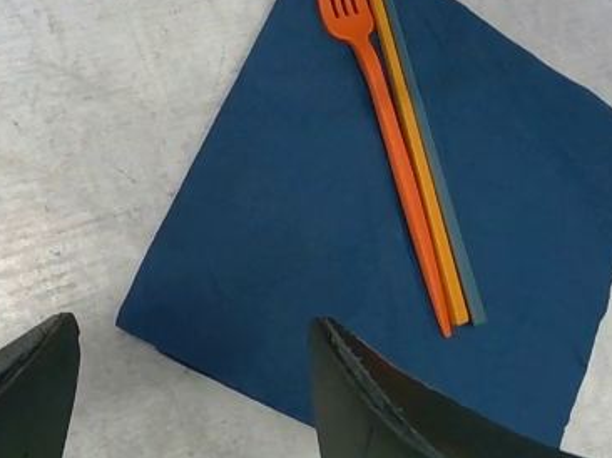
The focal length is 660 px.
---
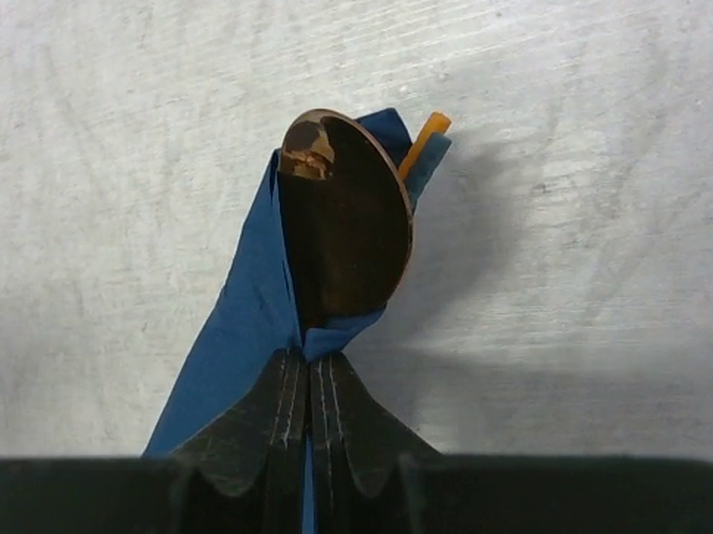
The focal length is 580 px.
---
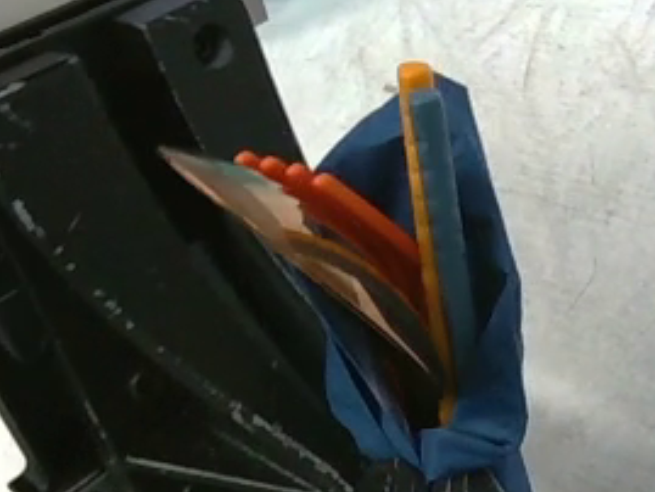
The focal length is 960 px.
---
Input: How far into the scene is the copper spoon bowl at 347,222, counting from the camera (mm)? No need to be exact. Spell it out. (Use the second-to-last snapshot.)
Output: One hundred thirty millimetres
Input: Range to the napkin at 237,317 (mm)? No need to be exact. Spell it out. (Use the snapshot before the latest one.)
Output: One hundred fifty-four millimetres
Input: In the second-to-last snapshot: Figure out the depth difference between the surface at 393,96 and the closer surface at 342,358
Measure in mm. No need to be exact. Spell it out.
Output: Thirty-five millimetres
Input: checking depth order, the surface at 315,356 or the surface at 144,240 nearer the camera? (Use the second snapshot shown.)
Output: The surface at 315,356
